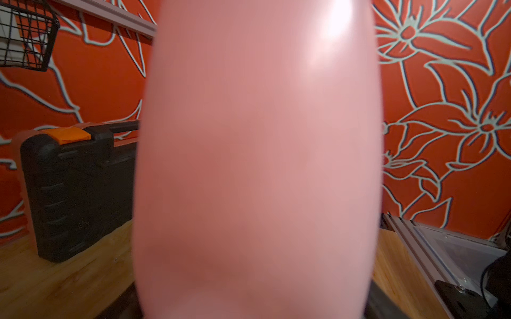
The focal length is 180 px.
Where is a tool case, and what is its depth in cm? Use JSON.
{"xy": [75, 168], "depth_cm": 24.4}
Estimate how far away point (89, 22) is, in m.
0.366
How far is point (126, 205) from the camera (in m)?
0.348
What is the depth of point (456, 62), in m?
0.410
